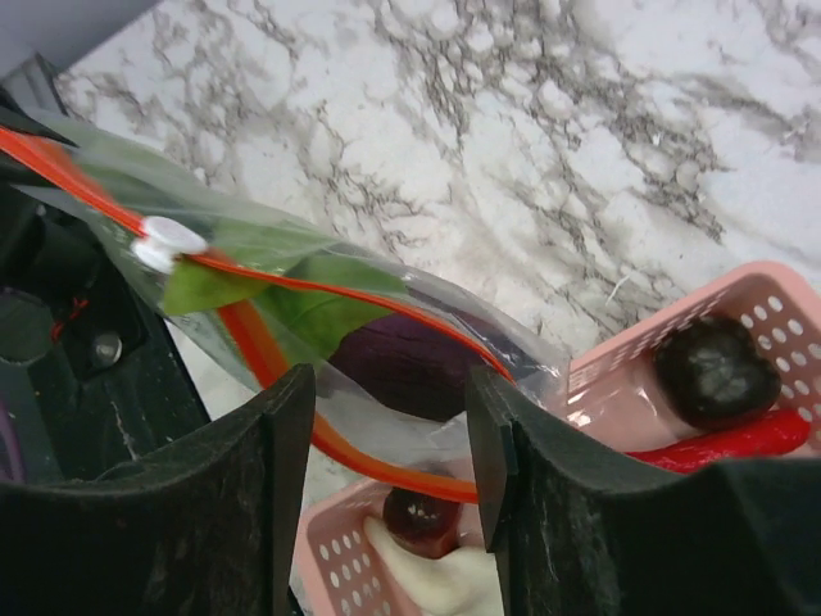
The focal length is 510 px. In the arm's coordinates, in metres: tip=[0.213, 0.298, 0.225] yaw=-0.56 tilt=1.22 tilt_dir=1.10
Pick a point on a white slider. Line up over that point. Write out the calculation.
White slider: pixel (167, 240)
Spot straight below the gripper: (466, 435)
Offset right in the image ≈ -0.049 m
Offset up in the image ≈ 0.029 m
Image right, in the arm's axes = (cos(yaw), sin(yaw)) = (cos(-0.56), sin(-0.56)) = (0.847, -0.531)
Image up, in the arm's axes = (-sin(yaw), cos(yaw)) = (0.531, 0.847)
Move = offset right × image right + offset up × image up = -0.049 × (0.847, -0.531) + 0.029 × (0.531, 0.847) = (-0.026, 0.051) m
New position = tip + move = (0.213, 0.298) + (-0.026, 0.051) = (0.187, 0.349) m
Distance to move = √((-0.026)² + 0.051²) = 0.057 m
Lined up to begin with (within 0.02 m)? 0.057 ≥ 0.02, so no
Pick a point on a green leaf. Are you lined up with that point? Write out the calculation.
Green leaf: pixel (198, 288)
Spot straight below the gripper: (466, 435)
Offset right in the image ≈ -0.045 m
Offset up in the image ≈ 0.019 m
Image right, in the arm's axes = (cos(yaw), sin(yaw)) = (cos(-0.56), sin(-0.56)) = (0.847, -0.531)
Image up, in the arm's axes = (-sin(yaw), cos(yaw)) = (0.531, 0.847)
Move = offset right × image right + offset up × image up = -0.045 × (0.847, -0.531) + 0.019 × (0.531, 0.847) = (-0.028, 0.040) m
New position = tip + move = (0.213, 0.298) + (-0.028, 0.040) = (0.185, 0.338) m
Distance to move = √((-0.028)² + 0.040²) = 0.049 m
Lined up (within 0.02 m)? 0.049 ≥ 0.02, so no
